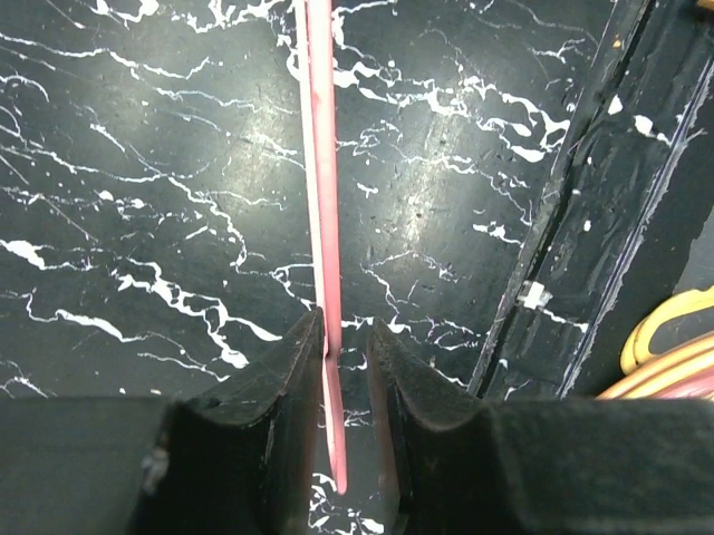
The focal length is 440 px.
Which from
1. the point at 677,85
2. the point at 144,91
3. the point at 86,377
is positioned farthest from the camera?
the point at 677,85

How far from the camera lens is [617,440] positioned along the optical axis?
31mm

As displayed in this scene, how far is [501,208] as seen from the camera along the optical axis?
0.338m

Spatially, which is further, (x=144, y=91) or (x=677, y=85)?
(x=677, y=85)

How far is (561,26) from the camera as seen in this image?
0.324 m

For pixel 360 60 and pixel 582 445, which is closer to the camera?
pixel 582 445

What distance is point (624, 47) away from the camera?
0.335 m

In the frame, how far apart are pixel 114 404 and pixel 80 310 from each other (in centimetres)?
33.0

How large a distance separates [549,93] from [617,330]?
0.200 metres

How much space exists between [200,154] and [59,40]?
11.5 centimetres

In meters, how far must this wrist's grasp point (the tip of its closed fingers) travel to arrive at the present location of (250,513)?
0.089

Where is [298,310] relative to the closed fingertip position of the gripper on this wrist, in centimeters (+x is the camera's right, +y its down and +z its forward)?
(-3.6, 1.1, 18.1)

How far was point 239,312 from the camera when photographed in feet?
1.068

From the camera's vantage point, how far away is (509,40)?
321mm

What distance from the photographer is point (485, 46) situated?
32.0 centimetres

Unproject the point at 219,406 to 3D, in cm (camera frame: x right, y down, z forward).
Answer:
(-2.2, 2.3, 7.3)

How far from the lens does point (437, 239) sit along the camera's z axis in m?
0.335

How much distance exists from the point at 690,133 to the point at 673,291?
0.421 ft

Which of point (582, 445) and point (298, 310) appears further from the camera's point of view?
point (298, 310)

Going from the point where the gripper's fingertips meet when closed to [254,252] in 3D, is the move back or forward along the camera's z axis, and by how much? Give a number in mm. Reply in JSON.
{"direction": "forward", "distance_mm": 172}

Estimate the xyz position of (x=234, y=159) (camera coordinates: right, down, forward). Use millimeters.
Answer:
(-81, -79, 311)

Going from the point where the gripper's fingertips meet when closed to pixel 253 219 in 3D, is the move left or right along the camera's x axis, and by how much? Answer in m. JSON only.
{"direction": "left", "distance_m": 0.067}

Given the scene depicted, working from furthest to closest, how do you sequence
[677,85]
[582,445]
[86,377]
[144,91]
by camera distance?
[677,85] → [86,377] → [144,91] → [582,445]

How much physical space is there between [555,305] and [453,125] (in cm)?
16.7

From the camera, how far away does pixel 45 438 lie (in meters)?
0.032

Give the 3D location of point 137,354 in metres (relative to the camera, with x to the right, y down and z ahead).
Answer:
(-0.156, 0.063, 0.321)

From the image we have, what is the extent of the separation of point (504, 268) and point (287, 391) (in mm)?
294
